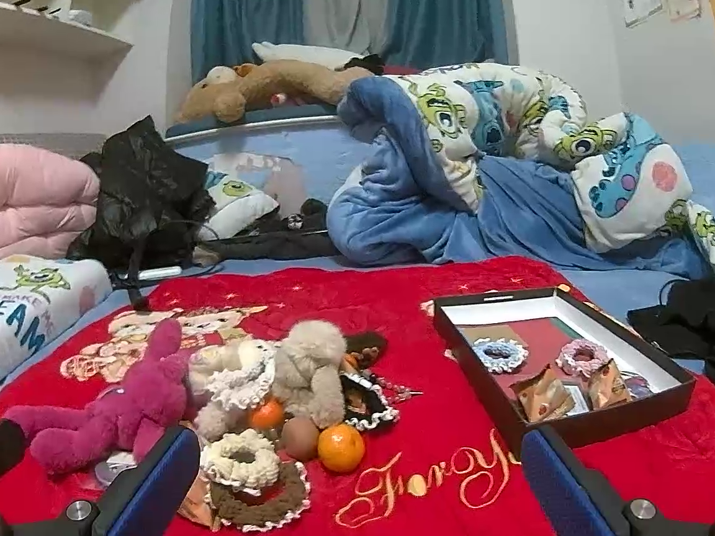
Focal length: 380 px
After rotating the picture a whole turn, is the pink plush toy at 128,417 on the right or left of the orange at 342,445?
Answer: left
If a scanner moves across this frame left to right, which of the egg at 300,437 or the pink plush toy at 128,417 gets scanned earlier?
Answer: the pink plush toy
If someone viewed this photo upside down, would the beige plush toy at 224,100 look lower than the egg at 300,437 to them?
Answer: yes
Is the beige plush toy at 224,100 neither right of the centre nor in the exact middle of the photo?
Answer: yes
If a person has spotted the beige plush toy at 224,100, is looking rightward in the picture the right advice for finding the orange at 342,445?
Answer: yes
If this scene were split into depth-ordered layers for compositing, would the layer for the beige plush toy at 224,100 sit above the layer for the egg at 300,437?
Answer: no
